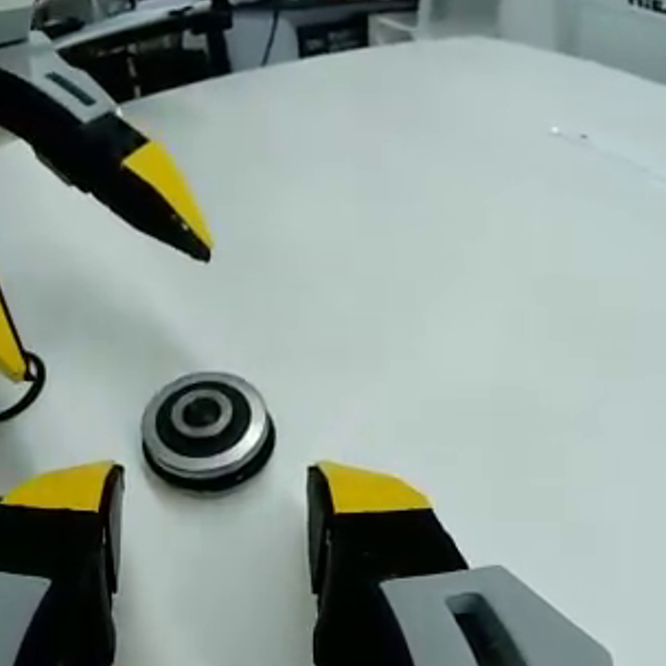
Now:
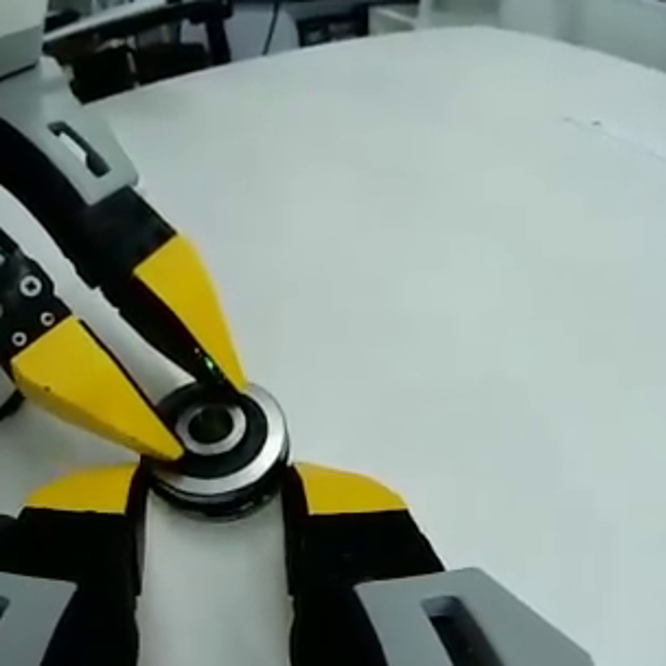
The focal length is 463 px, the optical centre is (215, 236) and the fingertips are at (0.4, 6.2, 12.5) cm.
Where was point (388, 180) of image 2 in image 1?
[379, 191]
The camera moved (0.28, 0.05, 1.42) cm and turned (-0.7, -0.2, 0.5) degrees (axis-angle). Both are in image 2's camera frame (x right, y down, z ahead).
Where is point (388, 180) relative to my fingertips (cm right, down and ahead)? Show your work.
Match in image 1: (379, 191)
Lens distortion: small
With the camera's turn undone = (379, 191) rotated by (0.7, 0.2, -0.5) degrees = (381, 184)
Parallax in x = 381 - 388 = -7 px, too small to triangulate
Depth ≈ 27.3 cm
Right of the camera ≈ 10.8 cm
Down from the camera ≈ -3.5 cm
From the fingertips = (right, down, depth) - fingertips = (10.8, -3.5, 27.3) - (0.4, 6.2, 12.5) = (10.4, -9.7, 14.8) cm
Would closing now pinch that exact spot? no
